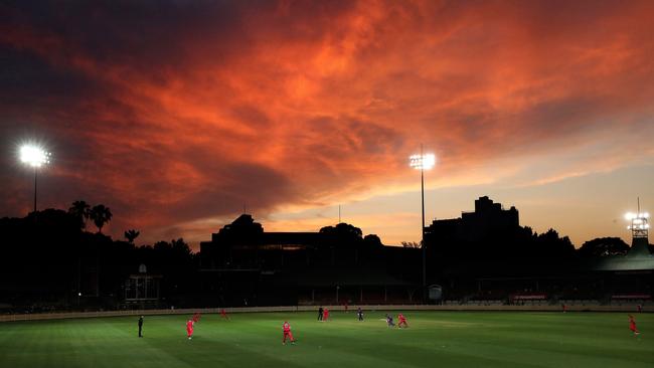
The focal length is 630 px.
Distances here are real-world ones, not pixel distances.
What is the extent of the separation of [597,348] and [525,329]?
1408 centimetres

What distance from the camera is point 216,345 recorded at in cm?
3850

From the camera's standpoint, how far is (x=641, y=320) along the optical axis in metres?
57.7

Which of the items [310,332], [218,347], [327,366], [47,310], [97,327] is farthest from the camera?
[47,310]

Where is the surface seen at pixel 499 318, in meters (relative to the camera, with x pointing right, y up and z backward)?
(17.72, -13.79, -64.56)

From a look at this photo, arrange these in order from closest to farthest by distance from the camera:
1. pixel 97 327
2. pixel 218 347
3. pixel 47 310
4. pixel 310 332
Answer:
pixel 218 347 → pixel 310 332 → pixel 97 327 → pixel 47 310

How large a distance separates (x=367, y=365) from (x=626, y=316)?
4761 centimetres

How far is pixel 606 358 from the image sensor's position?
3058 centimetres

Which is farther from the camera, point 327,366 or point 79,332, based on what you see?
point 79,332

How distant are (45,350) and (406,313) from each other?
161 ft

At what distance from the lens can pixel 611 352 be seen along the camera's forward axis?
33.1 metres

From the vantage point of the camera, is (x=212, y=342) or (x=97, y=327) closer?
(x=212, y=342)

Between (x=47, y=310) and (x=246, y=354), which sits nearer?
(x=246, y=354)

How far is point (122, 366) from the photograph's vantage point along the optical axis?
2898 centimetres

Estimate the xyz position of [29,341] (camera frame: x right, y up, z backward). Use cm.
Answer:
(-2012, -1066, -4256)

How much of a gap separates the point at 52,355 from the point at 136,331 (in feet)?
56.9

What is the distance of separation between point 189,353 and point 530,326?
3028 centimetres

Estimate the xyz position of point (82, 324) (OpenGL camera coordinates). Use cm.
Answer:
(-2407, -1379, -6178)

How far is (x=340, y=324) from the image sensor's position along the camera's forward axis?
57.1 meters

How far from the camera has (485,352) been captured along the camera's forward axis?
33.0m

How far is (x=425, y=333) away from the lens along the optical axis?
150 feet

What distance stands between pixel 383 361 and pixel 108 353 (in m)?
15.4

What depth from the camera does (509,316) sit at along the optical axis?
67812 mm
